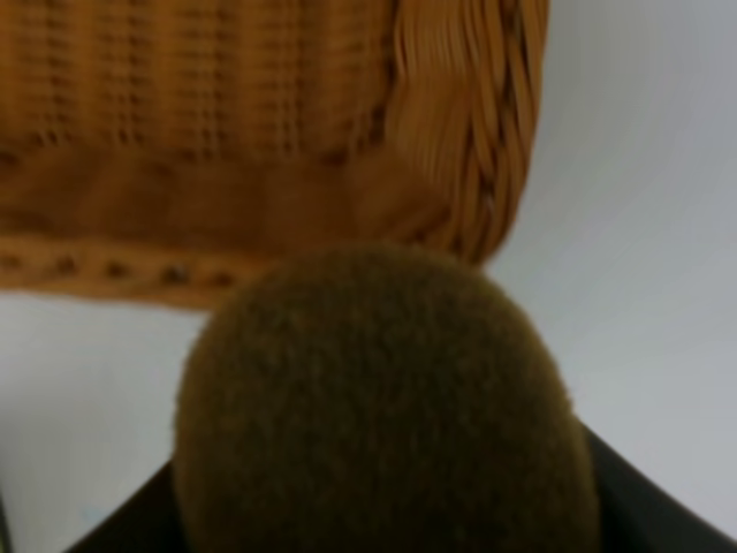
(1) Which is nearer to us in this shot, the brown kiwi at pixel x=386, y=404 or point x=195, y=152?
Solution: The brown kiwi at pixel x=386, y=404 is closer.
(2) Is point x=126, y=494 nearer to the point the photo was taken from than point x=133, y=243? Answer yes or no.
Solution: Yes
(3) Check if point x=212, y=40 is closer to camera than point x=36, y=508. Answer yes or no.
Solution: Yes
